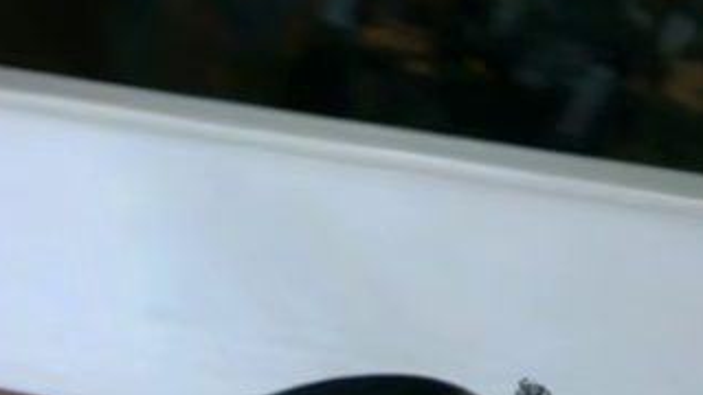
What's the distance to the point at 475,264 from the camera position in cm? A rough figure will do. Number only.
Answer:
71
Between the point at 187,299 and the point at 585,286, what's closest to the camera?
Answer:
point at 585,286
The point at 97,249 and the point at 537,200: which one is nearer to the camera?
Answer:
point at 537,200
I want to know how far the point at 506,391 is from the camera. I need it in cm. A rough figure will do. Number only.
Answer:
75
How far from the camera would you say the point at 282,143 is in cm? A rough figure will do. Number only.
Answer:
72
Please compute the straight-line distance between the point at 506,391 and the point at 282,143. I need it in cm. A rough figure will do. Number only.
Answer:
35
